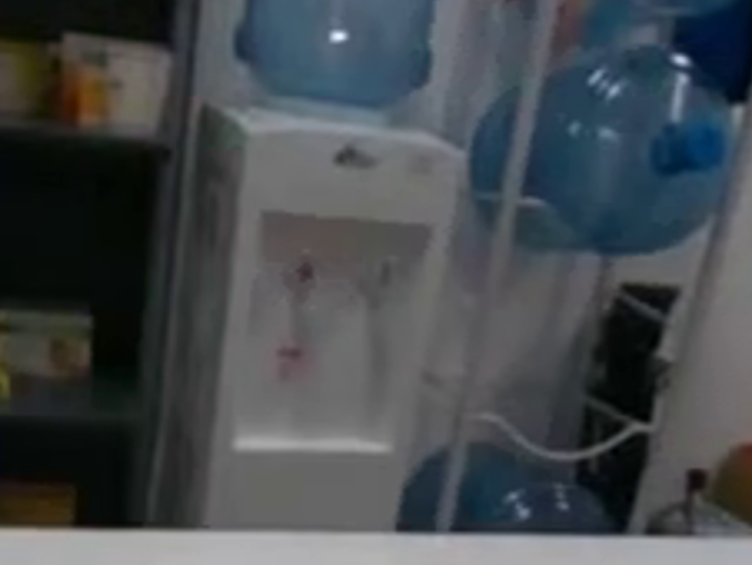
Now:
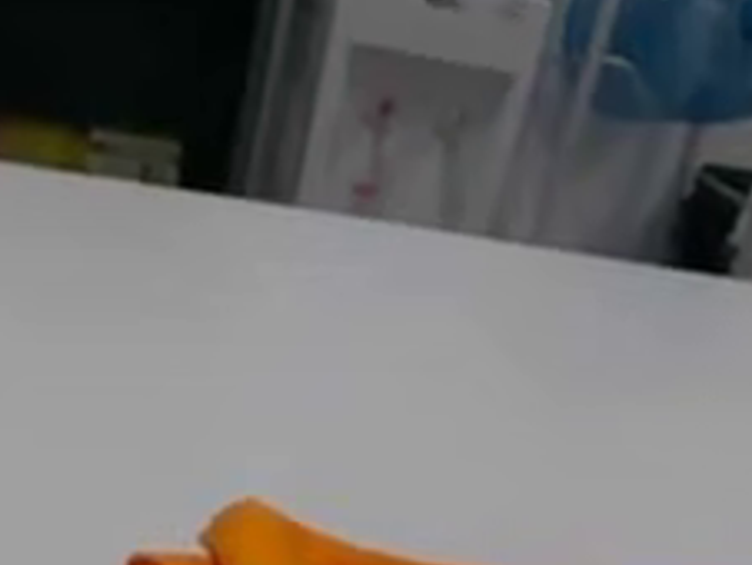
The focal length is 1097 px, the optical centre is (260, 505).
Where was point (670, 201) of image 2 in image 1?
[592, 323]
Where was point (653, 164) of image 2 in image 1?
[573, 289]
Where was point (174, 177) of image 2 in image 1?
[87, 350]
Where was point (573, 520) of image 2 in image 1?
out of view
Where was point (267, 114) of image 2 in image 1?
[179, 281]
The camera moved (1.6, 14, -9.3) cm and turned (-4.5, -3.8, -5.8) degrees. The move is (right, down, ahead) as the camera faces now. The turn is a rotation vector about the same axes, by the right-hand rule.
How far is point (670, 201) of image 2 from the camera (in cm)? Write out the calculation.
Match in image 1: (592, 323)
Lens distortion: small
With the camera's turn undone = (592, 323) rotated by (4.5, 3.8, 5.8) degrees = (701, 268)
Parallax in y = 268 - 201 = 67 px
Pixels from centre = 268 - 505 = -237 px
Depth = (focal length · move down - pixels from centre · move ahead) / parallax = (1097 · 14 - (-237) · (-9.3)) / 67 = (15358 - 2204.1) / 67 = 13153.9 / 67 = 196.3 cm
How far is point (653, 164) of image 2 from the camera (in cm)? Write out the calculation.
Match in image 1: (573, 289)
Lens distortion: small
With the camera's turn undone = (573, 289) rotated by (4.5, 3.8, 5.8) degrees = (685, 230)
Parallax in y = 230 - 164 = 66 px
Pixels from centre = 230 - 505 = -275 px
Depth = (focal length · move down - pixels from centre · move ahead) / parallax = (1097 · 14 - (-275) · (-9.3)) / 66 = (15358 - 2557.5) / 66 = 12800.5 / 66 = 193.9 cm
